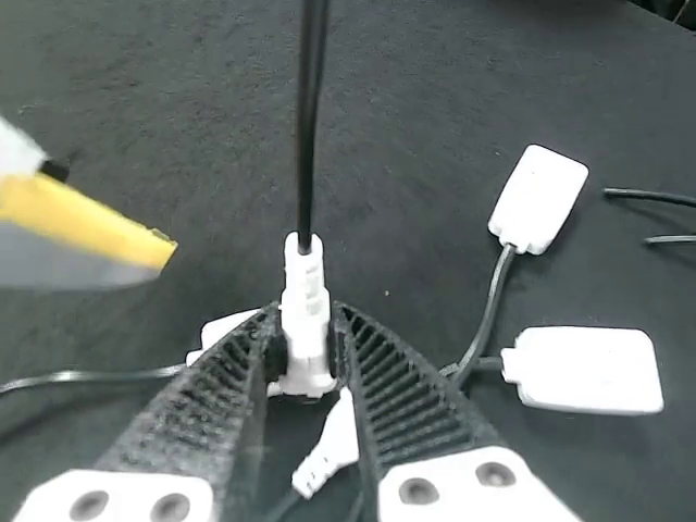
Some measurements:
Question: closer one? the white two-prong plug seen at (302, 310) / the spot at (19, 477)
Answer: The white two-prong plug seen at (302, 310)

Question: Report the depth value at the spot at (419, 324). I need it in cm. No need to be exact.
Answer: About 22 cm

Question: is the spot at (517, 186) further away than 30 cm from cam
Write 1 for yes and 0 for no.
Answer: 0

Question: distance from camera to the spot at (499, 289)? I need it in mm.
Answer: About 220 mm

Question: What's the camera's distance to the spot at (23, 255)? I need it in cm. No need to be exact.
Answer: About 12 cm

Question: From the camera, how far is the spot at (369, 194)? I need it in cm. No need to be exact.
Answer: About 25 cm

